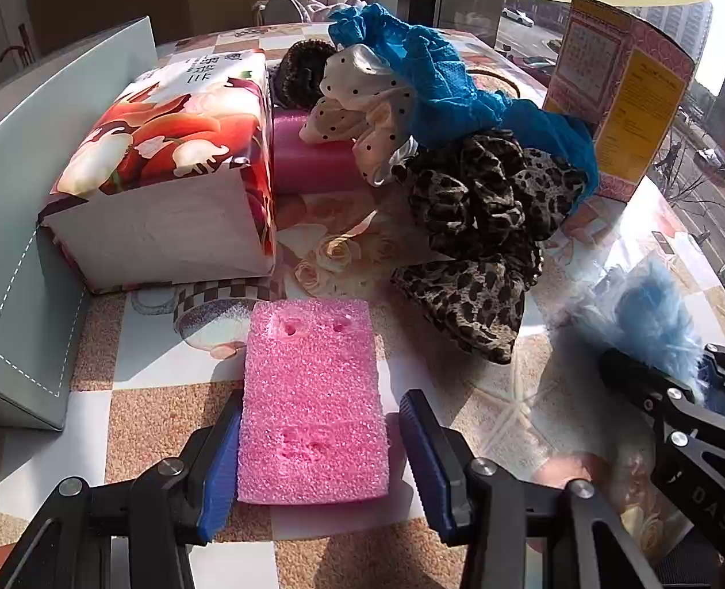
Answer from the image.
How far does the pink sponge at column 315, row 402 lie from the point of view of this shot? 4.1 inches.
The surface at column 319, row 555 is how far from the camera? Depth: 3.5 inches.
What's the distance to the polka-dot scrunchie at column 364, row 109 from the camera position? Looks like 6.0 inches.
What's the distance from my viewpoint to the floral tissue pack at column 175, row 166? 3.9 inches from the camera.
Please tell me the depth of the surface at column 108, row 100 as seen from the camera. 5.7 inches from the camera.
At what distance from the camera does the surface at column 264, row 283 appear? Approximately 6.0 inches.
how far the surface at column 319, row 555 from the polka-dot scrunchie at column 364, row 109 Close to 7.2 inches.
